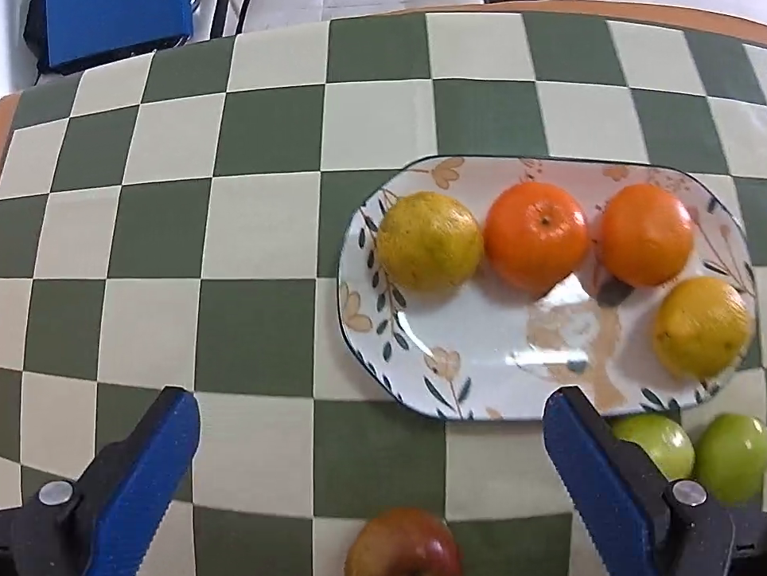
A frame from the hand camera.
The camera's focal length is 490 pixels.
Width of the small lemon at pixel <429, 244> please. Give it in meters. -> 0.056 meters
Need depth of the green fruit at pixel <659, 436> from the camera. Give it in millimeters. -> 219 millimeters
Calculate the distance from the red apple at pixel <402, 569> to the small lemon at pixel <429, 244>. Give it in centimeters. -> 16.5 centimeters
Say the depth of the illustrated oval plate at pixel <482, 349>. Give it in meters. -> 0.278 meters
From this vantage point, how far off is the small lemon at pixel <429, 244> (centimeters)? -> 24.6 centimeters
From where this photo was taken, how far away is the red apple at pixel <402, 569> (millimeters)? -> 202 millimeters
